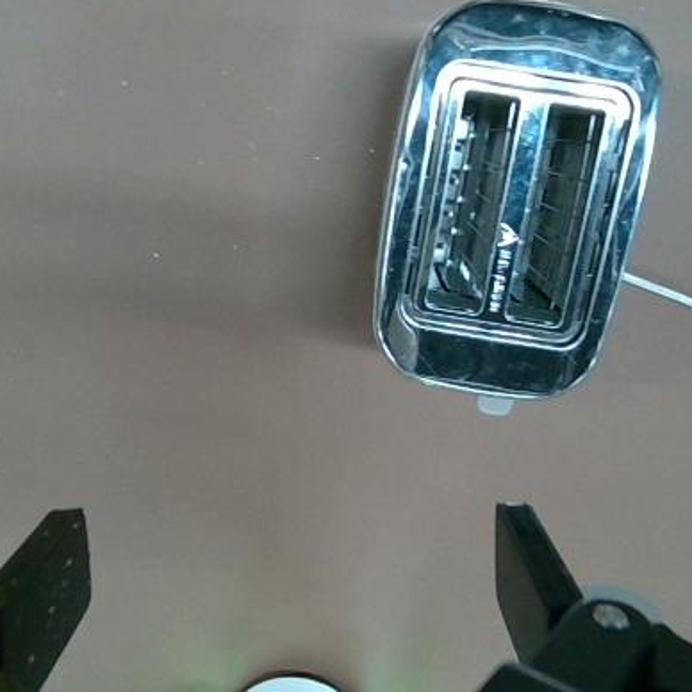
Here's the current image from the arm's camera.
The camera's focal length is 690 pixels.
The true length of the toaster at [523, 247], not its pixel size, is 24cm.
